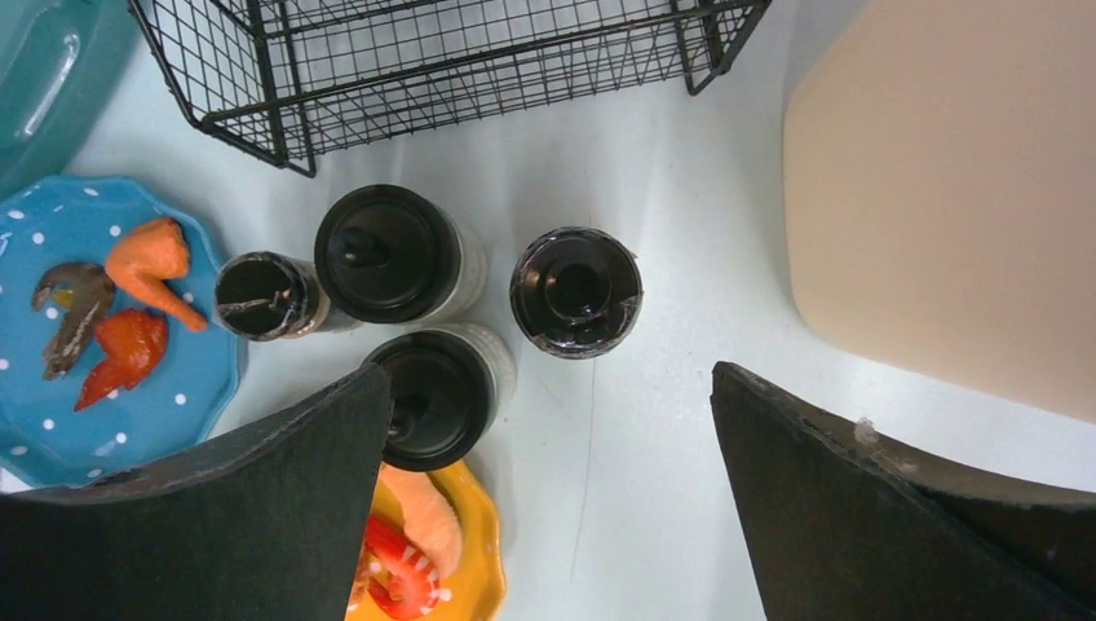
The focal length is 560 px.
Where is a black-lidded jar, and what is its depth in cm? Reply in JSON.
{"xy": [573, 259], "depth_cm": 23.7}
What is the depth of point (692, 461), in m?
0.35
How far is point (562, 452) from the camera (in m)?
0.35
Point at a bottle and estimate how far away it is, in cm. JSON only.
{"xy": [446, 362], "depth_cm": 24.3}
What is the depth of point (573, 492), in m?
0.35
